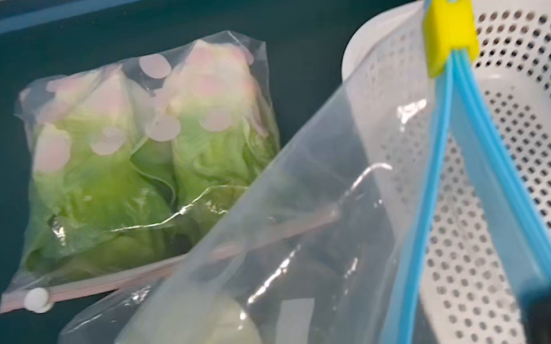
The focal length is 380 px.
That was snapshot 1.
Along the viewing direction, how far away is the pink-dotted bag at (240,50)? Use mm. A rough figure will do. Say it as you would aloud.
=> three hundred fifty-five millimetres
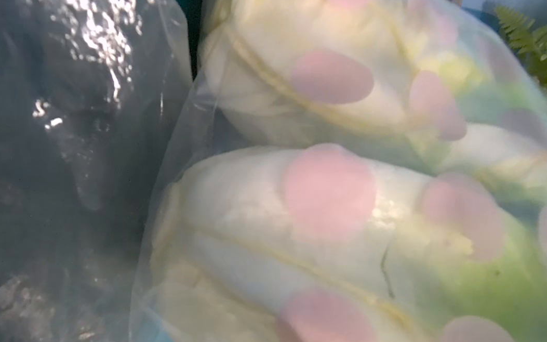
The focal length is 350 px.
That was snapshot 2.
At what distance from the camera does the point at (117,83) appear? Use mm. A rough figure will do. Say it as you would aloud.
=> one hundred two millimetres
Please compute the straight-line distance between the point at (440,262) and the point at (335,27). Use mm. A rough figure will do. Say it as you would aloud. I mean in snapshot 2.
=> seventy-one millimetres
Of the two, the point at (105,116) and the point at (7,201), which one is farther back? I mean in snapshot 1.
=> the point at (7,201)
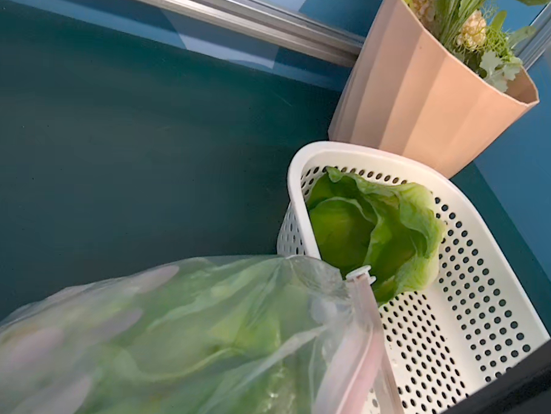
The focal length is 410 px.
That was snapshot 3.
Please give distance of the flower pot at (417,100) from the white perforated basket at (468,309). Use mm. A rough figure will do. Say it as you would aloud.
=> two hundred three millimetres
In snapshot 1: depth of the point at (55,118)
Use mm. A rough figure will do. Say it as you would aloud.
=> three hundred twelve millimetres
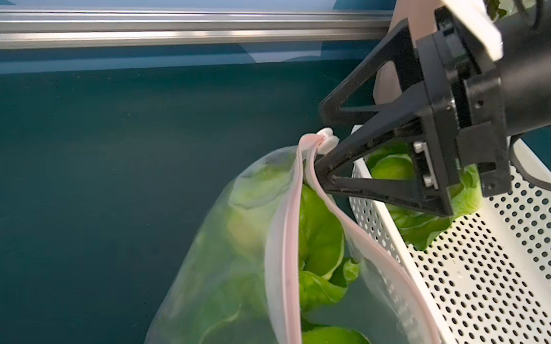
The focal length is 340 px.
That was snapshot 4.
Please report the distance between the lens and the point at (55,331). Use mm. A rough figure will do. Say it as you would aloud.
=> two hundred seventy-eight millimetres
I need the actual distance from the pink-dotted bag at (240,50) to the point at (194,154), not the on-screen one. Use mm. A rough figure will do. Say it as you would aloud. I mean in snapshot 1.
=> one hundred sixteen millimetres
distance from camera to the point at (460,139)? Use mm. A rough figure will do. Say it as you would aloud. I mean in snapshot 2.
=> one hundred twenty-four millimetres
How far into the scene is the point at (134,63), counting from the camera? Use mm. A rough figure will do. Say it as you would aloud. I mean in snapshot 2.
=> one hundred eight millimetres
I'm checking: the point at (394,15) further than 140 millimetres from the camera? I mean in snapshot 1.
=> yep
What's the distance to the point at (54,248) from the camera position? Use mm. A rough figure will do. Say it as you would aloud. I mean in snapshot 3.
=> two hundred ninety-eight millimetres
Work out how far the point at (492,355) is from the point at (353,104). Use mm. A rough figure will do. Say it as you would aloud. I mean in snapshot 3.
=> two hundred eighty-one millimetres
